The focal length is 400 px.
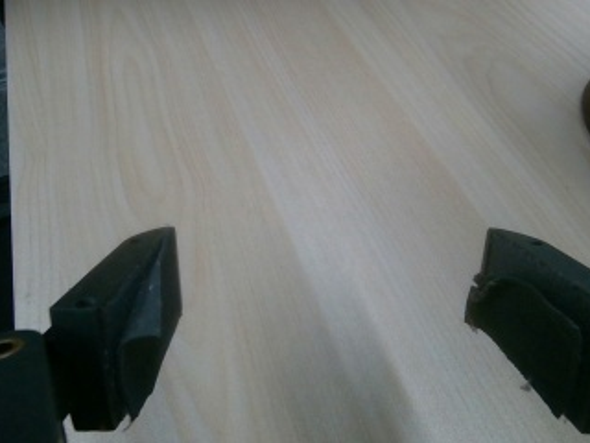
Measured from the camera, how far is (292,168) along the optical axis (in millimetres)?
185

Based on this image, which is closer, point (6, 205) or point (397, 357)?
point (397, 357)

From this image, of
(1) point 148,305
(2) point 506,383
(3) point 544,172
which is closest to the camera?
(1) point 148,305

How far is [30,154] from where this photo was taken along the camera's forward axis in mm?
188

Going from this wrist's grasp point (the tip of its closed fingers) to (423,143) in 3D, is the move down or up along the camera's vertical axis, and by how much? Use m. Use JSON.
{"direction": "up", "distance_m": 0.044}

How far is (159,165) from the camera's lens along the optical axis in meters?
0.185

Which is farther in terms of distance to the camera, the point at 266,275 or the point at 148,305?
the point at 266,275

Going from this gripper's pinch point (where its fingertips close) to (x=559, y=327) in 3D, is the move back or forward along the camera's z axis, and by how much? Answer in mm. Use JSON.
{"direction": "back", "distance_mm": 41}

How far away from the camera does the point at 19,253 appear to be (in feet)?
0.528

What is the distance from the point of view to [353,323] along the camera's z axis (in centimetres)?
14.8

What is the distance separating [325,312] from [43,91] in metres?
0.187

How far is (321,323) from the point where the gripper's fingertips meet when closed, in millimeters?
47

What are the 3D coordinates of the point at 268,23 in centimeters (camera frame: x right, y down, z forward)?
(-1.6, -12.0, 24.2)

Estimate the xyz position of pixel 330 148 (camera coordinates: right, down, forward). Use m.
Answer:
(0.017, -0.035, 0.191)

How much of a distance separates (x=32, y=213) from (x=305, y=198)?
11.8cm

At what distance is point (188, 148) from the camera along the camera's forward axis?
19.0 cm

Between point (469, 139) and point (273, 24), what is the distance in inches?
5.25

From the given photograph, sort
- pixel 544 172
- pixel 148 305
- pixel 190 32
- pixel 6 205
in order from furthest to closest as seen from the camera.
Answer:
pixel 6 205, pixel 190 32, pixel 544 172, pixel 148 305

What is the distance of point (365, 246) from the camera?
0.165 meters

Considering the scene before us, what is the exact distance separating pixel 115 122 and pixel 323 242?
122mm

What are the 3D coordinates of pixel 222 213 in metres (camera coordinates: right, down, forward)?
(-0.031, -0.004, 0.172)

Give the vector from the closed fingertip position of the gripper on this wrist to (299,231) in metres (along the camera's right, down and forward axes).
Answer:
(-0.006, -0.002, 0.056)

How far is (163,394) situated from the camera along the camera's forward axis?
0.135 meters

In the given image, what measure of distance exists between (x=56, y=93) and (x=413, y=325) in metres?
0.209

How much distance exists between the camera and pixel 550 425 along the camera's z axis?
131 millimetres

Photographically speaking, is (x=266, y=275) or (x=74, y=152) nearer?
(x=266, y=275)

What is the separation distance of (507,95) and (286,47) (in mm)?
123
